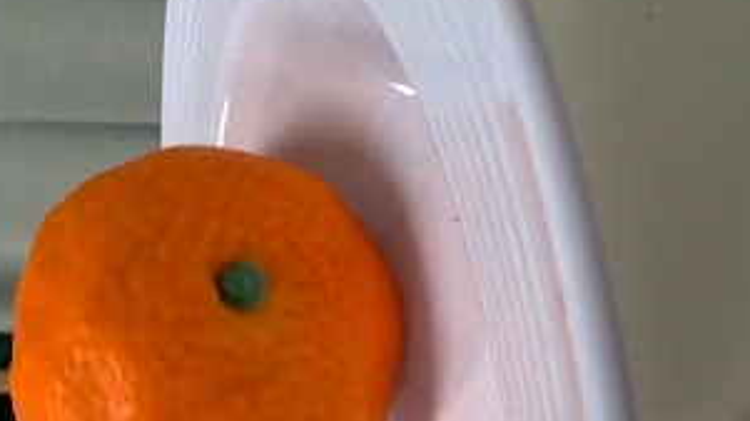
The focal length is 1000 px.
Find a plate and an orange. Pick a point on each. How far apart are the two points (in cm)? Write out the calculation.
Plate: at (352, 33), depth ≈ 15.5 cm
Orange: at (208, 337), depth ≈ 14.0 cm
Gap in the image plane ≈ 5.1 cm
Depth gap = 15.5 − 14.0 = 1.5 cm
Total distance = √(gap in the image plane² + depth gap²) = √(5.1² + 1.5²) = 5.3 cm
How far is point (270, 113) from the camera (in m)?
0.192
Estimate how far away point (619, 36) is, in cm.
22.4
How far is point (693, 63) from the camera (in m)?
0.200
